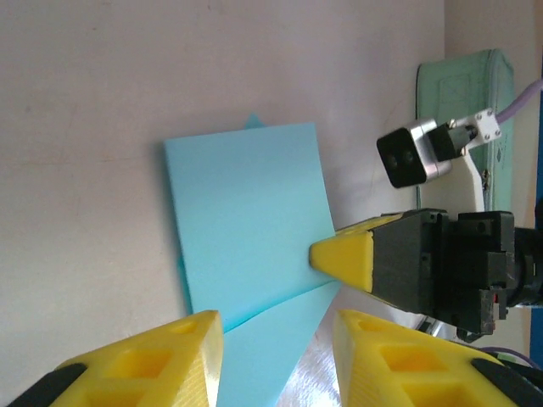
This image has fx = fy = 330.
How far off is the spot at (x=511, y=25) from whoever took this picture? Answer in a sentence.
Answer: The spot at (x=511, y=25) sits 54.8 cm from the camera.
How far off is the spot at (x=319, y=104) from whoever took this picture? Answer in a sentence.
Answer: The spot at (x=319, y=104) sits 26.0 cm from the camera.
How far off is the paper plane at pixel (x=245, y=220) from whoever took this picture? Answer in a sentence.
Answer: The paper plane at pixel (x=245, y=220) sits 18.7 cm from the camera.
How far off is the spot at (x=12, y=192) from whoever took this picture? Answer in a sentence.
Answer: The spot at (x=12, y=192) sits 11.3 cm from the camera.
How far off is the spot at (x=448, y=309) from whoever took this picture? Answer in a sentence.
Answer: The spot at (x=448, y=309) sits 19.4 cm from the camera.
